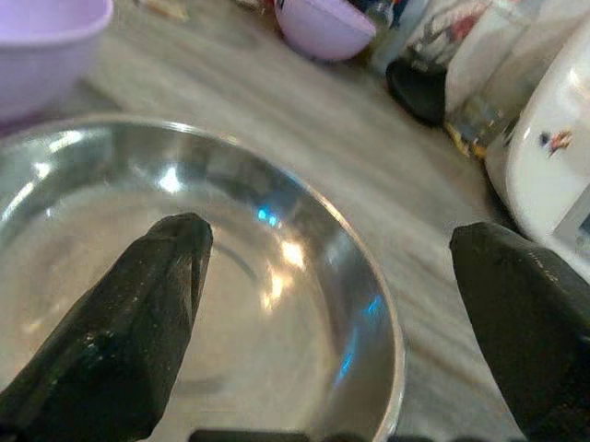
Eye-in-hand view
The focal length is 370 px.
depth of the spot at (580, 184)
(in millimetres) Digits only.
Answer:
335
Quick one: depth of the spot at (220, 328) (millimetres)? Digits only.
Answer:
149
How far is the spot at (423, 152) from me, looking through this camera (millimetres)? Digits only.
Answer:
424
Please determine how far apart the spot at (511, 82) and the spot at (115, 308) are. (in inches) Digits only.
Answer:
23.4
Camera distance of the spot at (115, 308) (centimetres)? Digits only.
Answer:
6.0
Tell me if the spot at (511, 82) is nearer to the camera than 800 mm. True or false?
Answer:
True.
